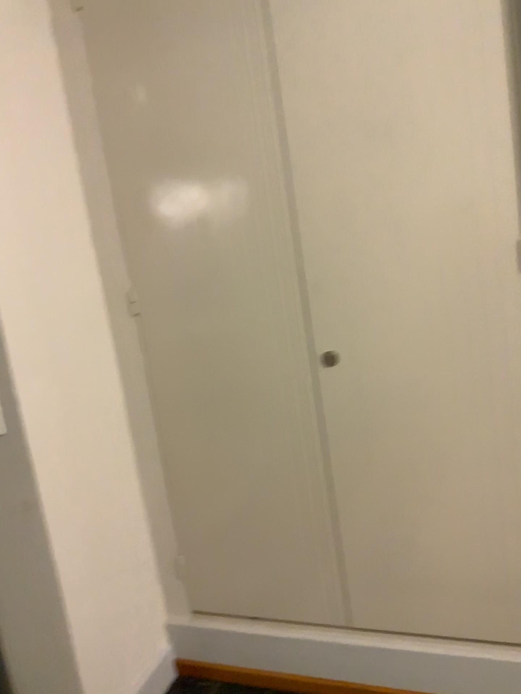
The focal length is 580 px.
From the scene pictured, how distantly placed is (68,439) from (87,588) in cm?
45

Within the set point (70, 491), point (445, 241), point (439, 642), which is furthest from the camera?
point (439, 642)

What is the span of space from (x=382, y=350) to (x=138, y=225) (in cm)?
87

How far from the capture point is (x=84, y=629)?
1.69 metres

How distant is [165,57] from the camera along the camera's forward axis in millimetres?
1716

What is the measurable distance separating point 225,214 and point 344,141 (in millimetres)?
412

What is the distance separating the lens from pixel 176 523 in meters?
2.06

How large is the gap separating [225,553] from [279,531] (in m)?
0.24

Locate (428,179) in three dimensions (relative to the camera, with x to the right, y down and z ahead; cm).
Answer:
(45, -42, 151)

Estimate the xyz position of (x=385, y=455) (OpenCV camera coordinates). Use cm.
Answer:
(38, 35, 171)

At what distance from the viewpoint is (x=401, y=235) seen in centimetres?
157

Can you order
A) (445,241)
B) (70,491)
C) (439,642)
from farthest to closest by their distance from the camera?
(439,642)
(70,491)
(445,241)

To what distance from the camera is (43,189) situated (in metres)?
1.65

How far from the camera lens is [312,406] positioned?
1771 mm

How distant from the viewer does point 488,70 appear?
1411 millimetres

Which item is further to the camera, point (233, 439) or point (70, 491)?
point (233, 439)

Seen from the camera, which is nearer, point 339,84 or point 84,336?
point 339,84

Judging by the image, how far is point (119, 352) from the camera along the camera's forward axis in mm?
1936

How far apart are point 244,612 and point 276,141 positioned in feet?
5.19

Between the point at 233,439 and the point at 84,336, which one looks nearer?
the point at 84,336

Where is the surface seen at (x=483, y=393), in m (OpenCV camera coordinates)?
(0.61, 0.15, 1.57)

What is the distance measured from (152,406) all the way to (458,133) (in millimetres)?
1272

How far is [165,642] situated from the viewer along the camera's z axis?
6.79 feet
